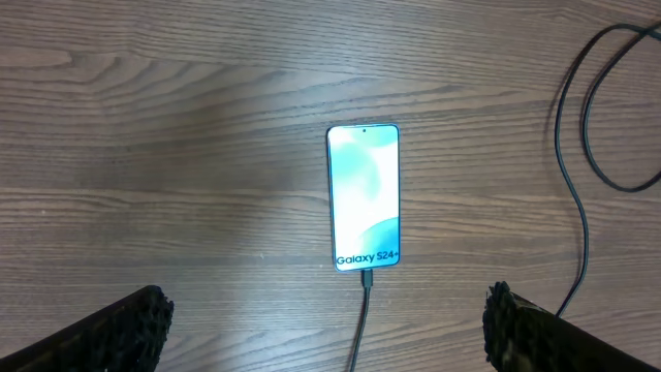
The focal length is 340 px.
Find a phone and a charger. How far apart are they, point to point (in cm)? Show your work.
Phone: at (364, 196), depth ≈ 35.7 cm
Charger: at (363, 310), depth ≈ 39.5 cm
Gap across the image ≈ 13.5 cm
Depth gap = 39.5 - 35.7 = 3.8 cm
Straight-line distance = √(gap across the image² + depth gap²) = √(13.5² + 3.8²) = 14.0 cm
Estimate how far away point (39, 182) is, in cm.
30.7
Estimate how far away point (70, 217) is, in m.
0.318
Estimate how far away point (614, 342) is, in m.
0.480
